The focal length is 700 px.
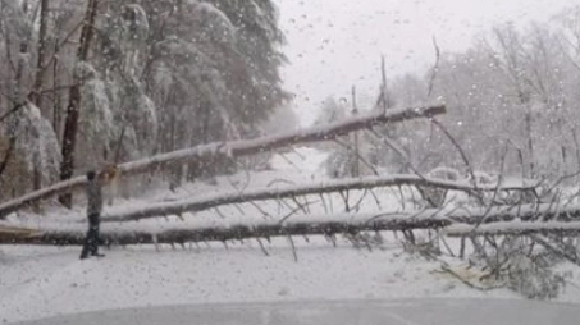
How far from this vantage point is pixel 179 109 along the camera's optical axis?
37.8ft

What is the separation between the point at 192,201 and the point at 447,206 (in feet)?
10.7

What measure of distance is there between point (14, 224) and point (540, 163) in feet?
23.9

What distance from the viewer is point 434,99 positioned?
8.68 metres

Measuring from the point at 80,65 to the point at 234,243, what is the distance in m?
5.17

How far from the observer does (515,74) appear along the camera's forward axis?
1343cm

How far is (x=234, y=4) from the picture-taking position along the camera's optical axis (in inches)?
422

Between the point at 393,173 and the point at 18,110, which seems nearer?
the point at 393,173

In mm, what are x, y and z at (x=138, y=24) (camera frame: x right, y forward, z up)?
(-2497, 11519, 2275)

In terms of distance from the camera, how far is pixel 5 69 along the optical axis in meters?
15.8

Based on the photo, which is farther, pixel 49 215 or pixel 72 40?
pixel 72 40

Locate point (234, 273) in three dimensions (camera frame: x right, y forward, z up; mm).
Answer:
(-666, 8520, -1336)

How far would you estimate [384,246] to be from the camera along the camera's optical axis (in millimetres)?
8838

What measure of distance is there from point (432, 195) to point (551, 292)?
1.97 meters

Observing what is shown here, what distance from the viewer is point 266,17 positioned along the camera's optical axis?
34.7ft

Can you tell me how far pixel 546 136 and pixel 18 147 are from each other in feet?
31.4

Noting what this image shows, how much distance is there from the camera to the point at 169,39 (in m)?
11.3

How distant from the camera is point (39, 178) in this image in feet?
42.6

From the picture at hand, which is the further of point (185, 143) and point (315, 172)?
point (185, 143)

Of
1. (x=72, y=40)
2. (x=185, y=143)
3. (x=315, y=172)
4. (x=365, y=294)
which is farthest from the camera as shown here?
(x=72, y=40)

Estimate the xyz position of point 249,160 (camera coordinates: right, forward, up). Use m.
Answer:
(-0.55, 9.40, 0.03)

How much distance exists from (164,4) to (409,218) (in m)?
5.80

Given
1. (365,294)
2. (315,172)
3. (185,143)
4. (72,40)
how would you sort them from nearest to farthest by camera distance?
(365,294), (315,172), (185,143), (72,40)
